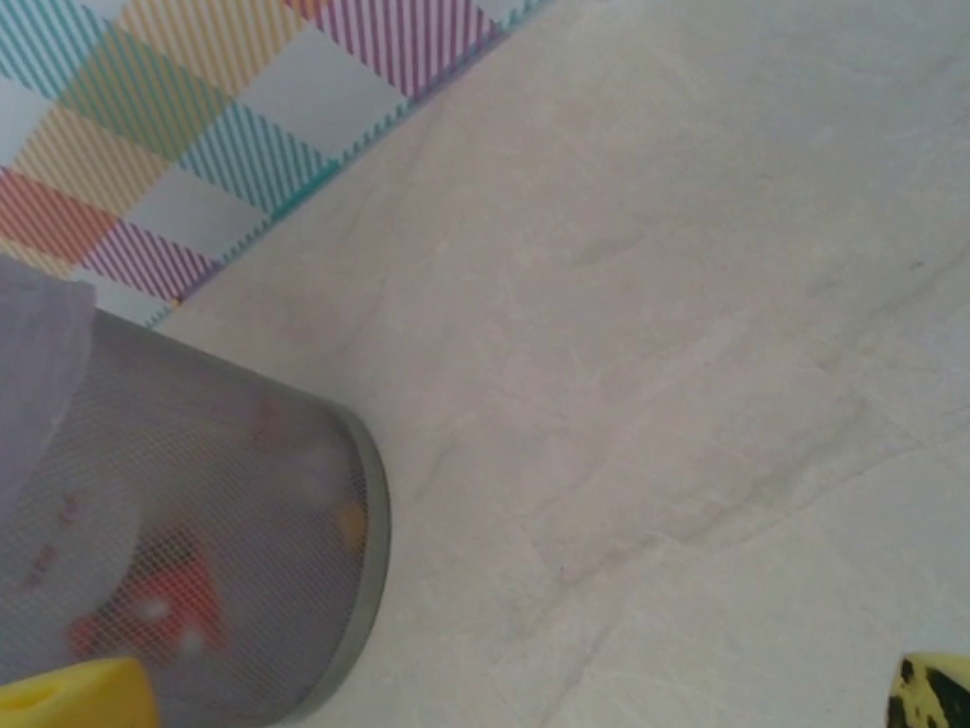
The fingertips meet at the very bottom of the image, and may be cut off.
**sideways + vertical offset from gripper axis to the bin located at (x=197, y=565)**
14.8cm left; 14.2cm down.

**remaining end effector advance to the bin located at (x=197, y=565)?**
21.0cm.

